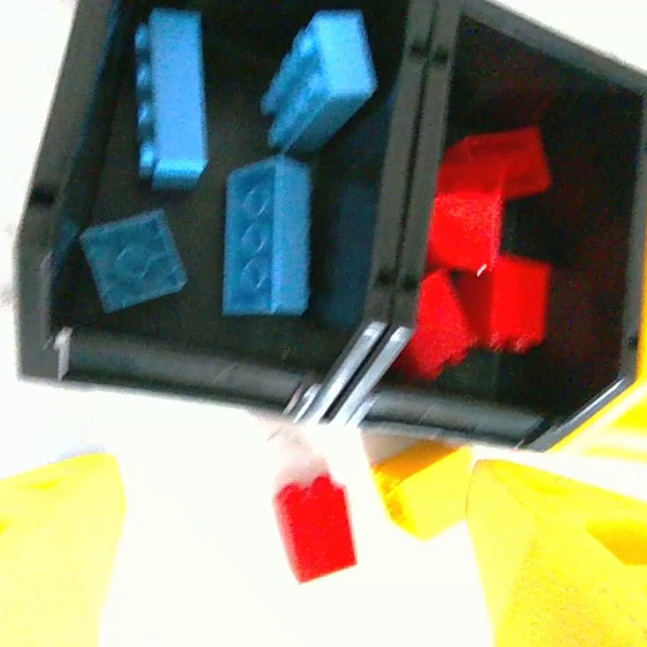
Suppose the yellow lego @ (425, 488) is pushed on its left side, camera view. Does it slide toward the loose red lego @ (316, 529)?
no
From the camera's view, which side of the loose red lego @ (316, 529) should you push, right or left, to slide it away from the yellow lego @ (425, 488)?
right
